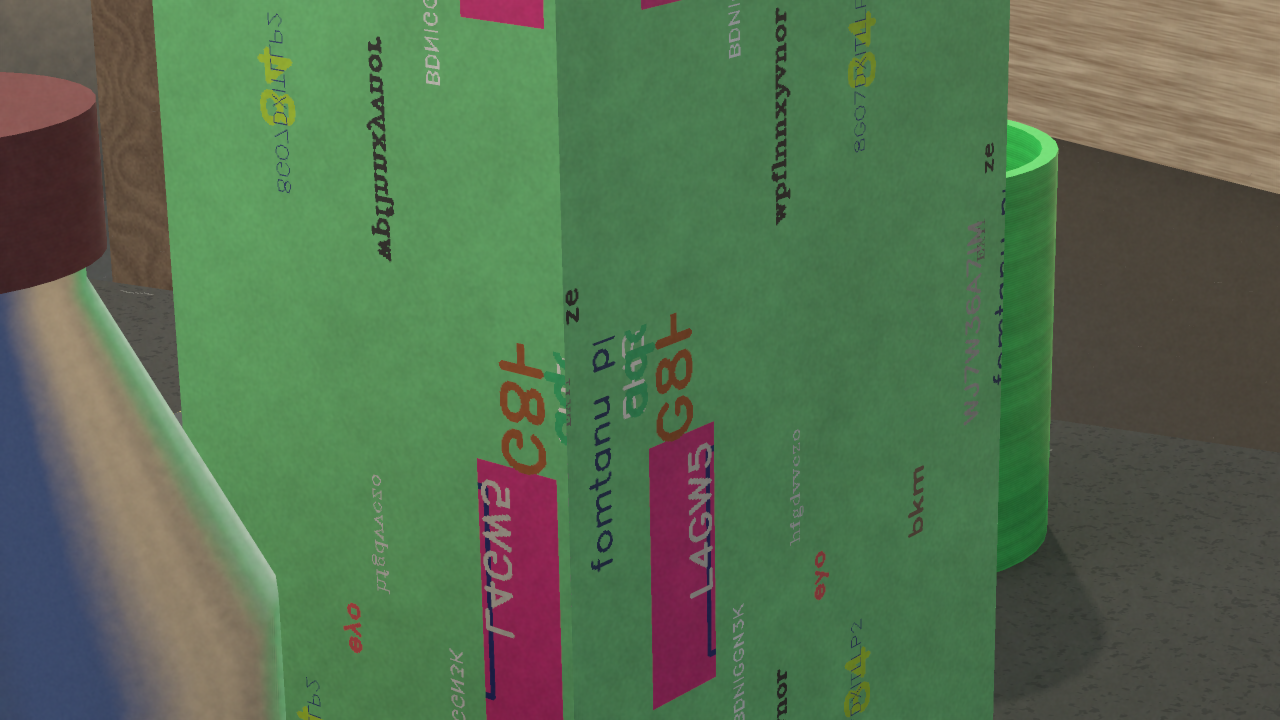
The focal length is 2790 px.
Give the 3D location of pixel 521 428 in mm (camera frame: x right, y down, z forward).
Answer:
(-14, 8, 320)

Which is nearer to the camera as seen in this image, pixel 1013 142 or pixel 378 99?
pixel 378 99

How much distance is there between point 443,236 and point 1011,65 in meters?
3.461

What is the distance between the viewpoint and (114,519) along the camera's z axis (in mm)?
235

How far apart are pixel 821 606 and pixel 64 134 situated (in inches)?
6.22

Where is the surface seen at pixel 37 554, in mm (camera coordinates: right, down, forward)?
(-50, 16, 230)

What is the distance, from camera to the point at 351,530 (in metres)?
0.344

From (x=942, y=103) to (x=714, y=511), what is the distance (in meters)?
0.064

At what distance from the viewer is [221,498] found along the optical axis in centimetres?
25.2

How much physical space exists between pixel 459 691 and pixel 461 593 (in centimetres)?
1.3

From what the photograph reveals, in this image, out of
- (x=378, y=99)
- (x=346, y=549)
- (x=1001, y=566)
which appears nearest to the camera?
(x=378, y=99)

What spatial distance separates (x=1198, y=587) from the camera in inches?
20.65

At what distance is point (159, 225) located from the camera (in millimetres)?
2221

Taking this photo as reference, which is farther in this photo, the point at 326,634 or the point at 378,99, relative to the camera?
the point at 326,634

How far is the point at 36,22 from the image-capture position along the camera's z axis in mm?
3339

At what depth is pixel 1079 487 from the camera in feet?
1.890

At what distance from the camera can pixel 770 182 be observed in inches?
13.28

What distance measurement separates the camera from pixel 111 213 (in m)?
2.241

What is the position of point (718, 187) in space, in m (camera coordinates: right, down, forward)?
(0.009, -0.020, 0.329)

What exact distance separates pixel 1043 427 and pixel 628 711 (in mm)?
220

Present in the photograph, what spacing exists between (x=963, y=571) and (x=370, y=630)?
90 mm

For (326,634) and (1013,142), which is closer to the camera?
(326,634)

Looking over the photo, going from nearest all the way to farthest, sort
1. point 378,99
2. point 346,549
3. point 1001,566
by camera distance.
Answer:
point 378,99 < point 346,549 < point 1001,566
